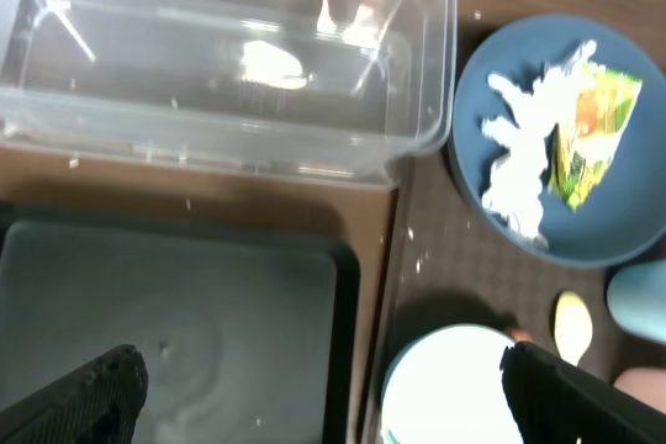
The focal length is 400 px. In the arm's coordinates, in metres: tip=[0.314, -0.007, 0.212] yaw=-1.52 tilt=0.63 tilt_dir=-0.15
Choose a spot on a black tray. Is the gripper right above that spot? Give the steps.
Black tray: pixel (64, 284)
Where the gripper would land: (278, 311)
Error right in the image ≈ -0.157 m
Error up in the image ≈ 0.019 m
Image right, in the arm's axes = (cos(yaw), sin(yaw)) = (cos(-1.52), sin(-1.52)) = (0.051, -0.999)
Image up, in the arm's axes = (-sin(yaw), cos(yaw)) = (0.999, 0.051)
Move = error right * image right + error up * image up = -0.157 * (0.051, -0.999) + 0.019 * (0.999, 0.051) = (0.011, 0.158) m
Goal = tip + move = (0.314, -0.007) + (0.011, 0.158) = (0.325, 0.151) m
Distance to move = sqrt(0.011^2 + 0.158^2) = 0.158 m
Lined up (within 0.02 m)? 0.158 >= 0.02, so no
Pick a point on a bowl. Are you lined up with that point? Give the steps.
Bowl: pixel (596, 236)
Where the gripper would land: (278, 311)
Error right in the image ≈ 0.261 m
Error up in the image ≈ 0.063 m
Image right, in the arm's axes = (cos(yaw), sin(yaw)) = (cos(-1.52), sin(-1.52)) = (0.051, -0.999)
Image up, in the arm's axes = (-sin(yaw), cos(yaw)) = (0.999, 0.051)
Move = error right * image right + error up * image up = 0.261 * (0.051, -0.999) + 0.063 * (0.999, 0.051) = (0.076, -0.258) m
Goal = tip + move = (0.314, -0.007) + (0.076, -0.258) = (0.390, -0.265) m
Distance to move = sqrt(0.076^2 + (-0.258)^2) = 0.269 m
Lined up (within 0.02 m)? 0.269 >= 0.02, so no
